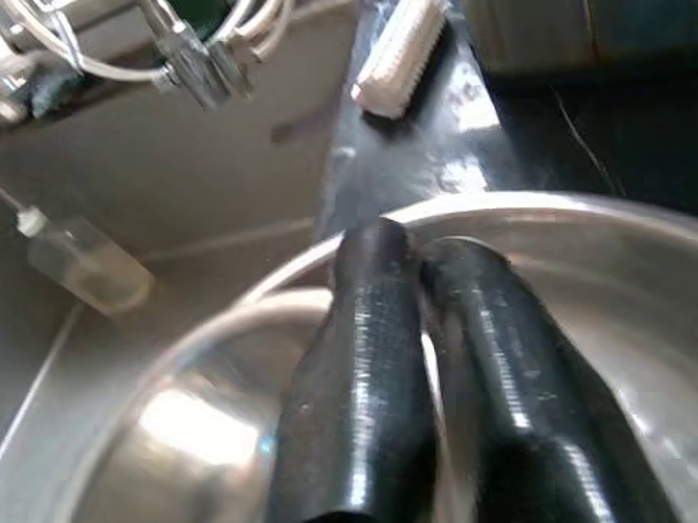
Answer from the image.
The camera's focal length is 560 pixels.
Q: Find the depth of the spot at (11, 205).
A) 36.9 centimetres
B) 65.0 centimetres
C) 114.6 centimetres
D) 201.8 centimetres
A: B) 65.0 centimetres
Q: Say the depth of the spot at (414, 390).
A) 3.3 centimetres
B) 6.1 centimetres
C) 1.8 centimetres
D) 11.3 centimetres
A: B) 6.1 centimetres
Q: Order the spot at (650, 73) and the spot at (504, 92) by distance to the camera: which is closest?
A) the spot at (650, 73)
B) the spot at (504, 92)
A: A) the spot at (650, 73)
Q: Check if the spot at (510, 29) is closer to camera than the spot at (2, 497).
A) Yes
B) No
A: A) Yes
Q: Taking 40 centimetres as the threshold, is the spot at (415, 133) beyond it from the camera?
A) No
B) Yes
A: A) No
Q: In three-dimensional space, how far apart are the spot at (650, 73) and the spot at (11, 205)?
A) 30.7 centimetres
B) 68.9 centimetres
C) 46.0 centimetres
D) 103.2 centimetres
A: B) 68.9 centimetres
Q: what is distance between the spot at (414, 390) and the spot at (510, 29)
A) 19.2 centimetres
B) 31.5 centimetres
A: A) 19.2 centimetres
